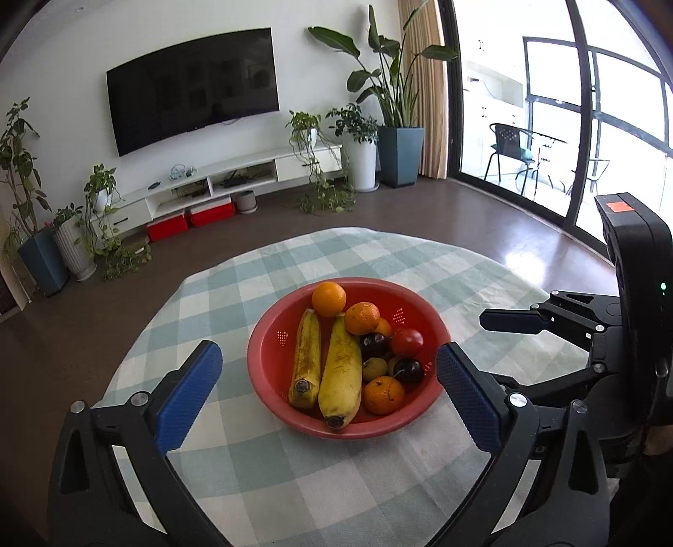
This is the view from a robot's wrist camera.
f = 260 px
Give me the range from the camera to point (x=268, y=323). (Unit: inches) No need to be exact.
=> 10 inches
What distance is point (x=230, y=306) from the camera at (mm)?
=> 372 millimeters
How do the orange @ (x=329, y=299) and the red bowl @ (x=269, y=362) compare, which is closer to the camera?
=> the red bowl
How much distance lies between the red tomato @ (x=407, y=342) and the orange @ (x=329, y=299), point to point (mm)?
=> 95 millimeters
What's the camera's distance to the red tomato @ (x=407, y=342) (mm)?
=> 225 millimeters
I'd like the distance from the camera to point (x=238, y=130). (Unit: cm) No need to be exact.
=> 177 centimeters
